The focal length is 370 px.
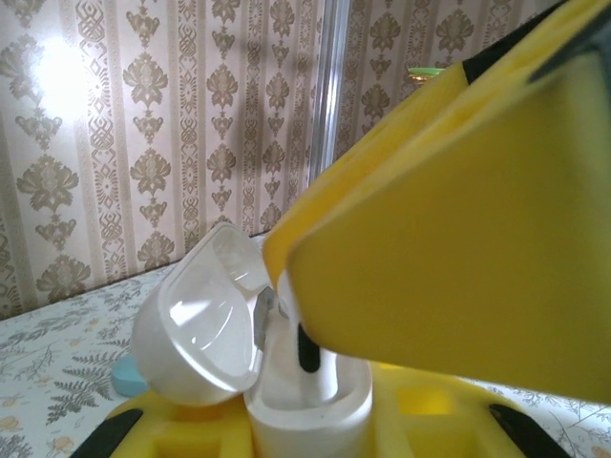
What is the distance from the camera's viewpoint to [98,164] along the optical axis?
514mm

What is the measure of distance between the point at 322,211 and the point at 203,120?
0.615 metres

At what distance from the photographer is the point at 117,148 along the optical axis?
1.737ft

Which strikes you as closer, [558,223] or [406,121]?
[558,223]

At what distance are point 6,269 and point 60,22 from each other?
1.011 ft

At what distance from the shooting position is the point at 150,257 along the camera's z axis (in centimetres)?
61.9

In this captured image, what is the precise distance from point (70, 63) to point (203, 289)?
1.725 feet

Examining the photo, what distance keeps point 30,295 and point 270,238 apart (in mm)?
556

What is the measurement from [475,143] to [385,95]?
810 mm

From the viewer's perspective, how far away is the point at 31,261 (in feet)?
1.570

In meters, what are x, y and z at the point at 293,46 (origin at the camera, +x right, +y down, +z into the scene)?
(-0.031, -0.370, 0.747)

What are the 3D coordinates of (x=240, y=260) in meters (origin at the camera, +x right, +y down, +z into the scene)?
(-0.016, 0.007, 0.087)

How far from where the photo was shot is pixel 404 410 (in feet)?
0.209

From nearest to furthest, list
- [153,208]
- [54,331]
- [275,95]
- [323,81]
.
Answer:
[54,331]
[153,208]
[275,95]
[323,81]

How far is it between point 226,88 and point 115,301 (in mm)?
394

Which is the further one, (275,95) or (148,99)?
(275,95)

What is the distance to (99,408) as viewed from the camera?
34.8cm

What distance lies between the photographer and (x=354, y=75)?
31.96 inches

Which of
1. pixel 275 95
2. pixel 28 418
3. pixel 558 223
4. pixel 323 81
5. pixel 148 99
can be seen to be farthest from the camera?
pixel 323 81

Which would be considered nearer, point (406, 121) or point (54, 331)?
point (406, 121)

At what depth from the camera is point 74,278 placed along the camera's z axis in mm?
529

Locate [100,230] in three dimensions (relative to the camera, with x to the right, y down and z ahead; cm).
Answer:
(-30.4, 0.1, 54.0)

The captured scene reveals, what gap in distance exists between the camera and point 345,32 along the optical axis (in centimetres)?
79.8
